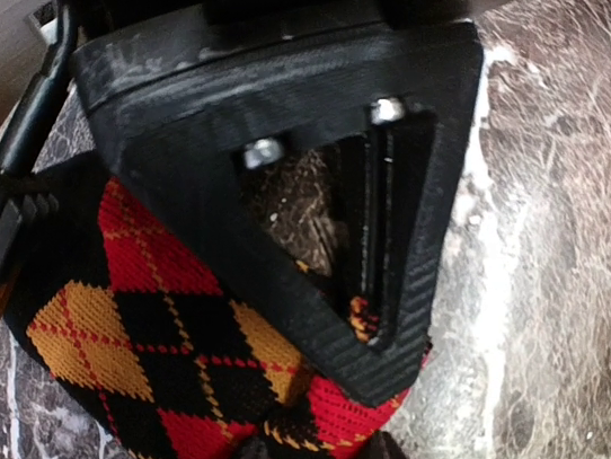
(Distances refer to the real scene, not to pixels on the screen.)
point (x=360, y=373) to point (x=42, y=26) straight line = 92 millimetres
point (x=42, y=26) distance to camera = 53 millimetres
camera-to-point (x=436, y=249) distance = 74 millimetres
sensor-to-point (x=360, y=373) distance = 76 millimetres
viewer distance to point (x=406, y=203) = 71 millimetres
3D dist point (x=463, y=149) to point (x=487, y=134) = 60 millimetres
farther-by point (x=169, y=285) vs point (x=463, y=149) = 34 millimetres
